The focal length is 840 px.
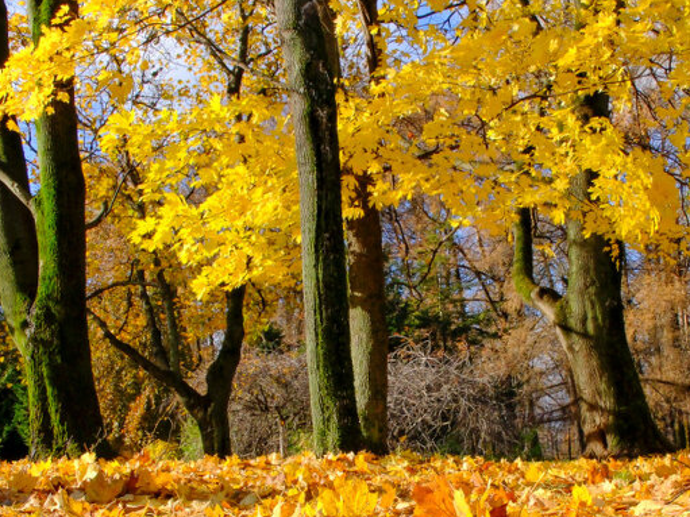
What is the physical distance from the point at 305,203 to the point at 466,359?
42.0 feet

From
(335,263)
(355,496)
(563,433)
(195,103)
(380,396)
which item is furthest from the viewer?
(563,433)

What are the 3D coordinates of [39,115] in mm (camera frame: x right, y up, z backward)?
(-2739, 1256, -8042)

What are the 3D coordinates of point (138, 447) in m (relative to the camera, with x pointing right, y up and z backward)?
(-4.35, -4.05, -17.78)

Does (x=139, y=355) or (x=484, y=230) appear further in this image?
(x=139, y=355)

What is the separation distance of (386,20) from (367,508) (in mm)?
7406

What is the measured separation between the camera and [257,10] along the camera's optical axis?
11.4 meters

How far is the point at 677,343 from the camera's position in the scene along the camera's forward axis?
21949 millimetres

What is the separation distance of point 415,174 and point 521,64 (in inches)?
56.5

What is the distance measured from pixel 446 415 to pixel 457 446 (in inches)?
27.4

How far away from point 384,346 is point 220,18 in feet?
15.4

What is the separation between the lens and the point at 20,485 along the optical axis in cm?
368

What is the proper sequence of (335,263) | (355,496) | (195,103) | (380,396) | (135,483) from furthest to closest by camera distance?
(195,103), (380,396), (335,263), (135,483), (355,496)

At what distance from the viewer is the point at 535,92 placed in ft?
27.3

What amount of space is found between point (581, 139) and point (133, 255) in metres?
11.2

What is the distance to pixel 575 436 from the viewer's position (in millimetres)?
22674

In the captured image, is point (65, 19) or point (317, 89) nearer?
point (317, 89)

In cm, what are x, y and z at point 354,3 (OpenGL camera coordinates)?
(14, 276, -964)

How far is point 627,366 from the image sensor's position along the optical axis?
855 cm

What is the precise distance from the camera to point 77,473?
162 inches

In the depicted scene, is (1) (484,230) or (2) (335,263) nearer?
(2) (335,263)

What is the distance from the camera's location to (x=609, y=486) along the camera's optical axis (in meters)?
2.49

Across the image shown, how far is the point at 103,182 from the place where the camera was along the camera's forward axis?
15.2 meters
